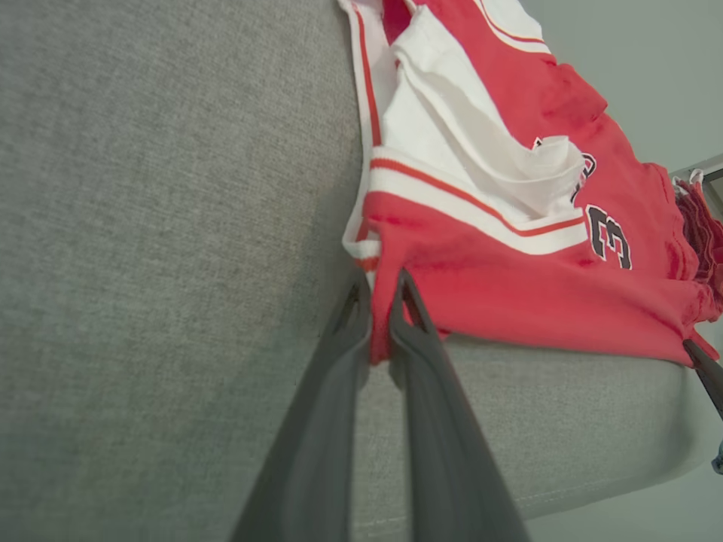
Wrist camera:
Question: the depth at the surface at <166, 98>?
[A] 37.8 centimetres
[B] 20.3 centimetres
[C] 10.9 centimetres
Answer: [C]

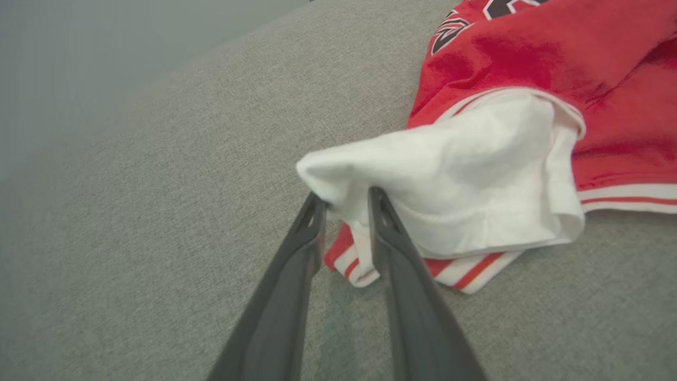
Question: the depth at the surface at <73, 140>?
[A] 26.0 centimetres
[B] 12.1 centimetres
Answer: [A]

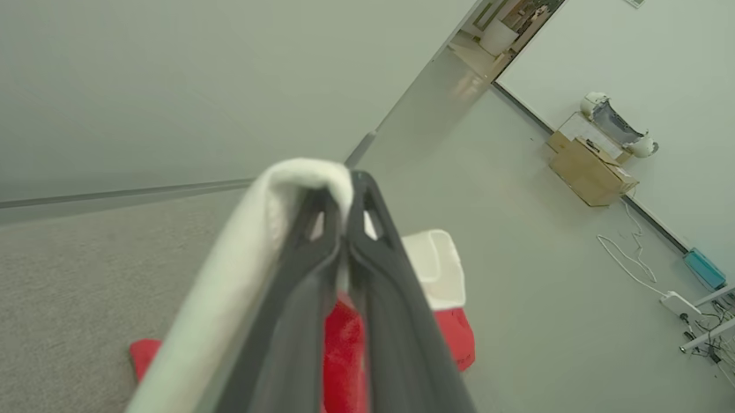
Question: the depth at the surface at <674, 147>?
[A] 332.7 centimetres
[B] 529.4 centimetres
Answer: [A]

